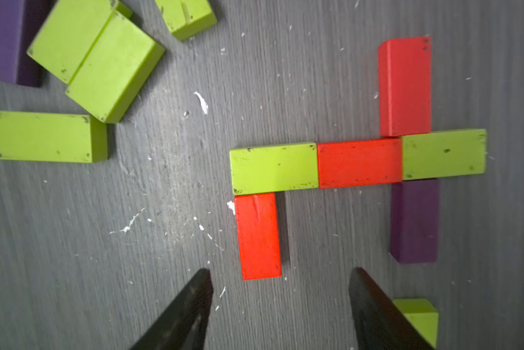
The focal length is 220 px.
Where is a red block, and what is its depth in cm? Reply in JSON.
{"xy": [405, 85], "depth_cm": 14.9}
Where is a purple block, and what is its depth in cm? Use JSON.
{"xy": [414, 221], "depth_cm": 15.7}
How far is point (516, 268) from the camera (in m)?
0.180
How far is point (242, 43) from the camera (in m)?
0.157
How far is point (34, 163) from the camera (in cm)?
16.0
